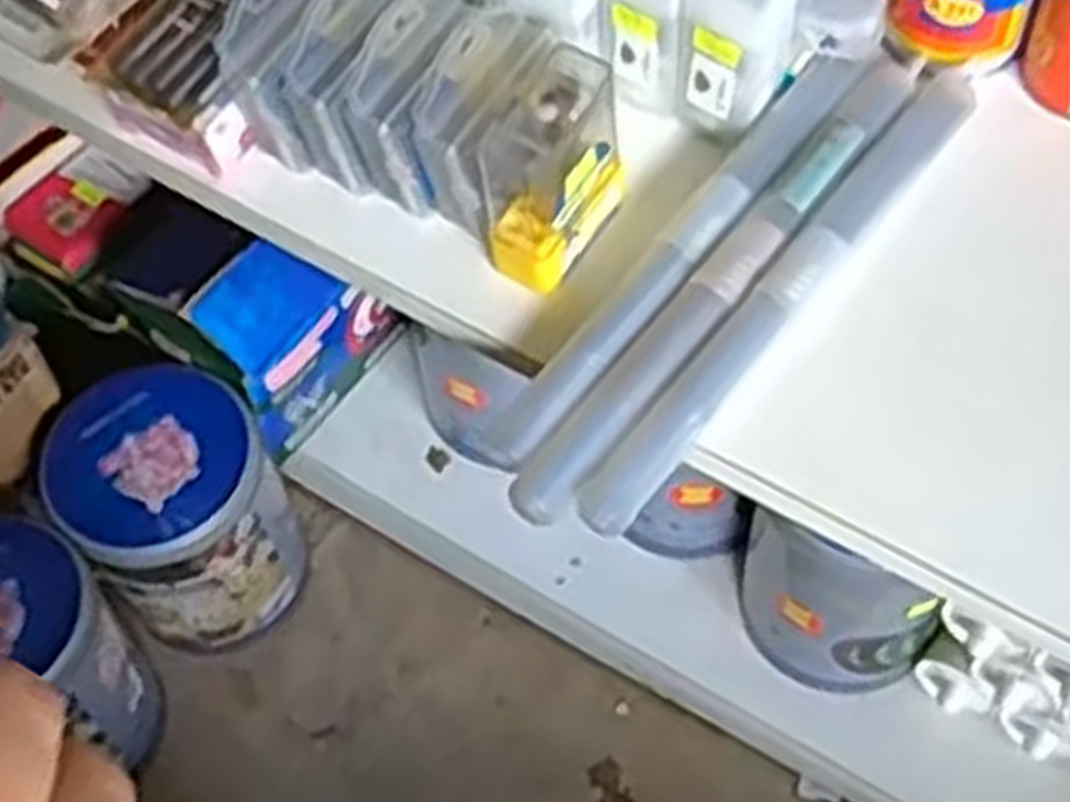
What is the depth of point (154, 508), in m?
0.78
